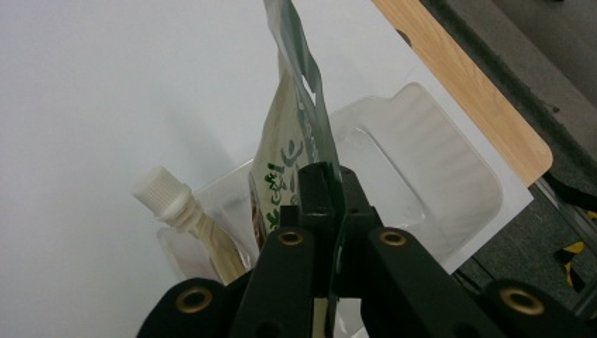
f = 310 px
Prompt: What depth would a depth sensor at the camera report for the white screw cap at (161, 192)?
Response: 0.119 metres.

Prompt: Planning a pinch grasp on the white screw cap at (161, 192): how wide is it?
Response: 0.019 metres.

